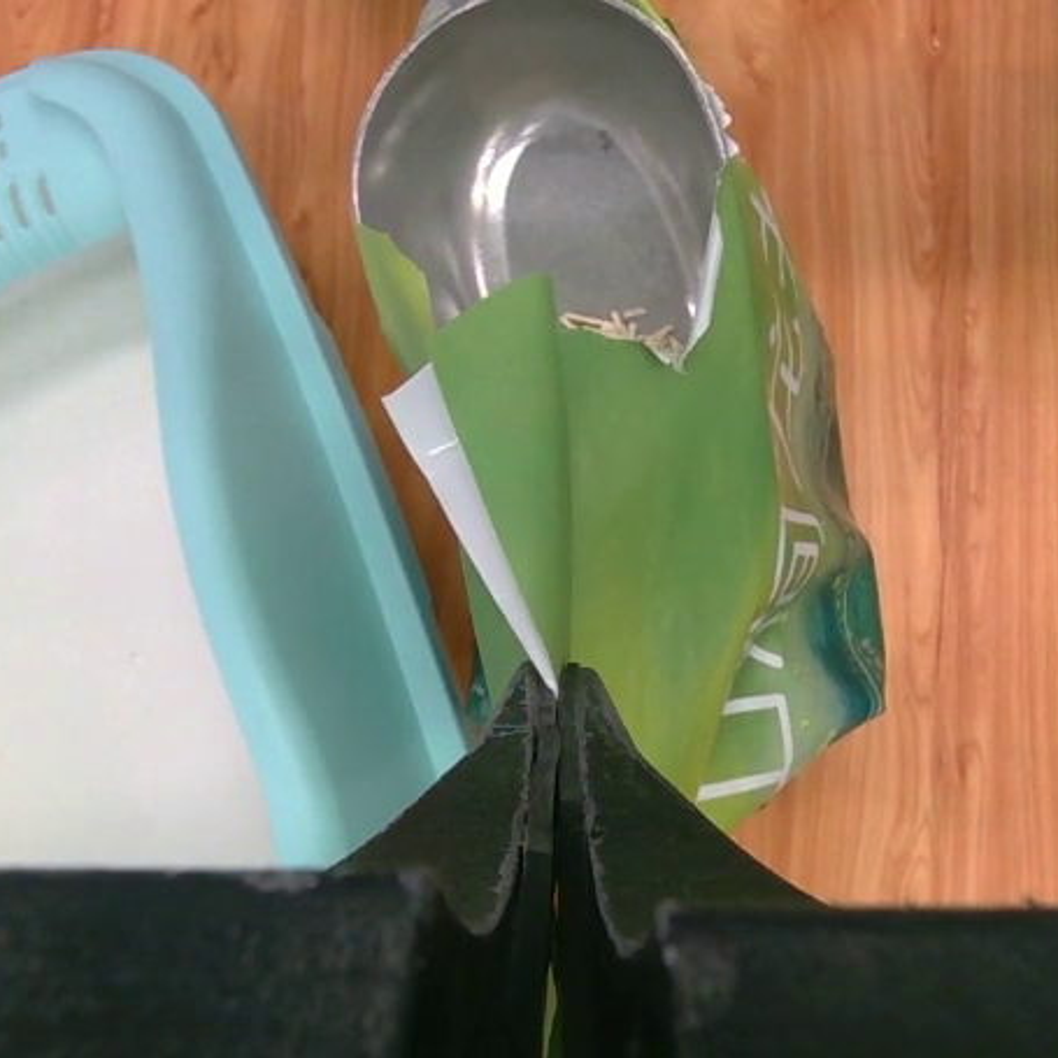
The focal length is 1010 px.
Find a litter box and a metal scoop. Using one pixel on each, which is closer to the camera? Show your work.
Litter box: pixel (3, 617), depth ≈ 49.7 cm
Metal scoop: pixel (538, 140), depth ≈ 21.0 cm
Depths: 21.0 < 49.7
Closer to the camera: metal scoop
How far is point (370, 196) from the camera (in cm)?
20.5
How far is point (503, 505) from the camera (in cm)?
15.4
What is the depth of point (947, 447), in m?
0.417
